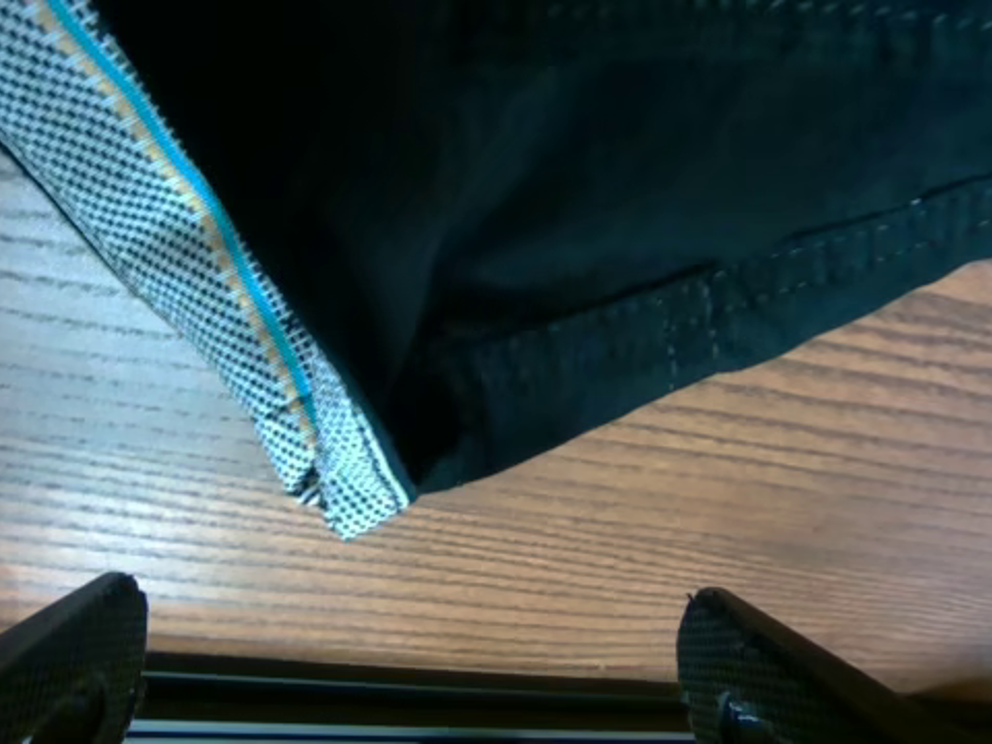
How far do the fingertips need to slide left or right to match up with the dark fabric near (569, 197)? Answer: Probably 2.7cm right.
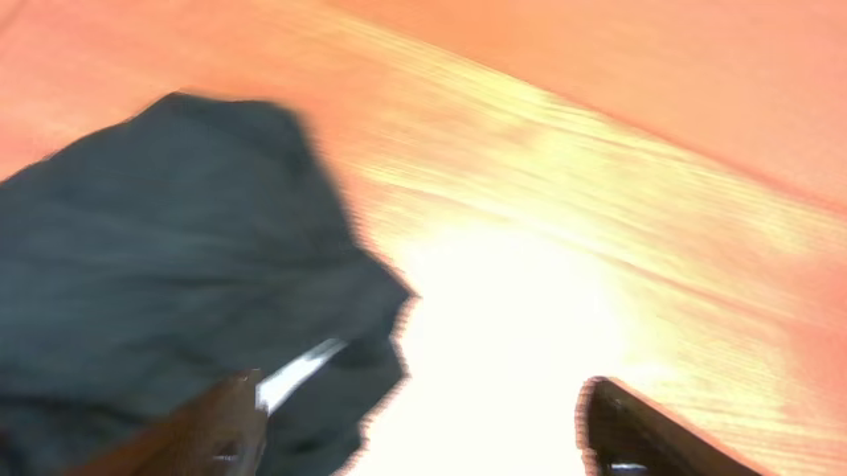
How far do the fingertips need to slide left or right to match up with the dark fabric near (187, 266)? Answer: Probably 19.4cm left.
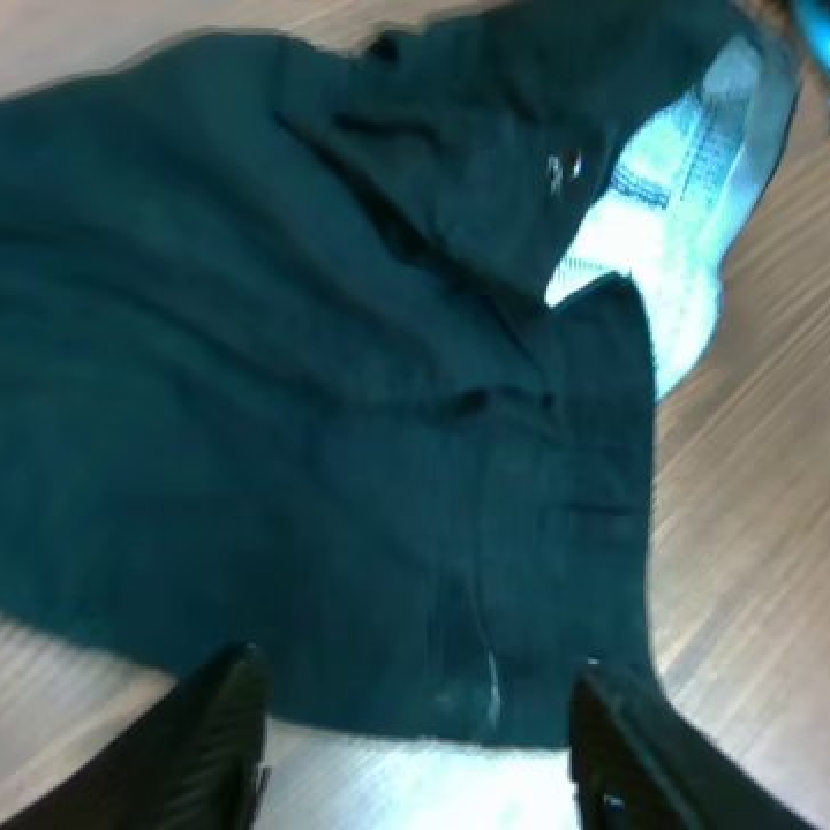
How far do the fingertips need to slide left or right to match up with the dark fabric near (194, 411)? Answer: Probably 10.8cm left.
